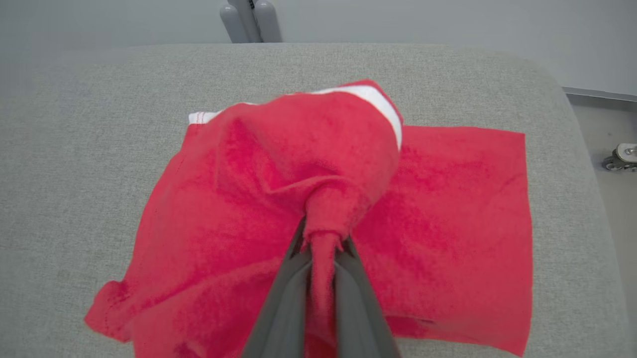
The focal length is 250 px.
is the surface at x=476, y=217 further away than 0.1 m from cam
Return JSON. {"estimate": true}
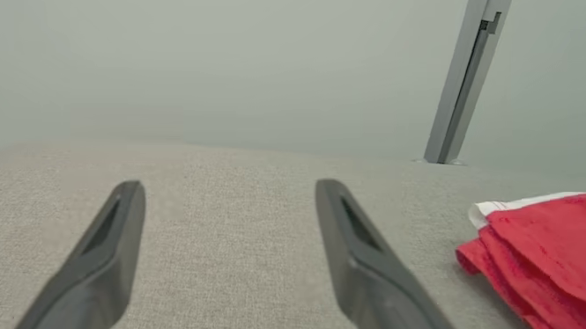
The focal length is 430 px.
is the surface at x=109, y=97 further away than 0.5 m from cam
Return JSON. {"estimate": true}
